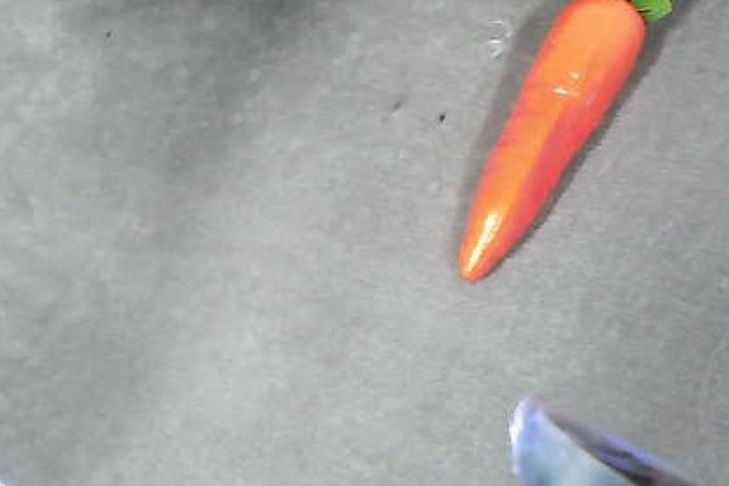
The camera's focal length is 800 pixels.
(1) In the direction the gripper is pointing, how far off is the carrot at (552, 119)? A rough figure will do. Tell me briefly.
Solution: I'd say 0.23 m.
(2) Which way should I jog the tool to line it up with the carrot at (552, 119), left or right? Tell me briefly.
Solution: Hmm, right.
